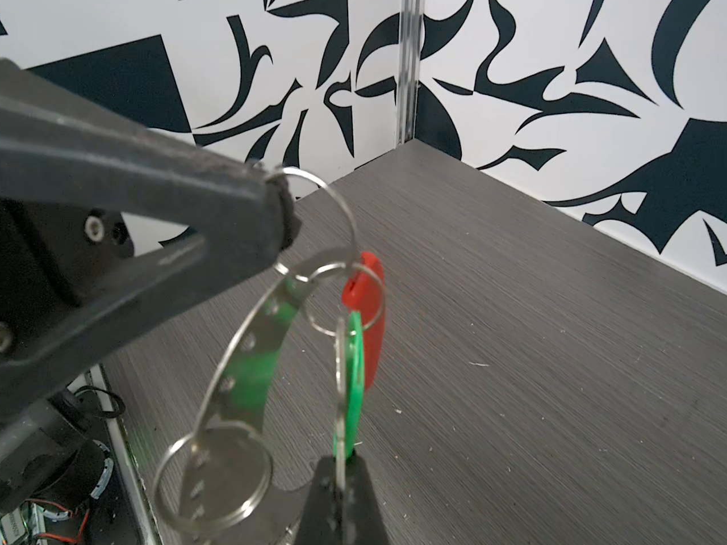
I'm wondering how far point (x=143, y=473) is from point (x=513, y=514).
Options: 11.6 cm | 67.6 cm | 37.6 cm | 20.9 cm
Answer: 37.6 cm
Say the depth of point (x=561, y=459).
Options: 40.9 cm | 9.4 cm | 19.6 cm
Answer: 40.9 cm
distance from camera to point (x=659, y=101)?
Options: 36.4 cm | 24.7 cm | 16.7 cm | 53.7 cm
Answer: 53.7 cm
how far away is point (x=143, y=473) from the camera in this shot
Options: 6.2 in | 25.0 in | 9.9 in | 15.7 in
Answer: 15.7 in
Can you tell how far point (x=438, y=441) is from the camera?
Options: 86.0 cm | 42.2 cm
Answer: 42.2 cm
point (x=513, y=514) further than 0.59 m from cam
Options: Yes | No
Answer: No
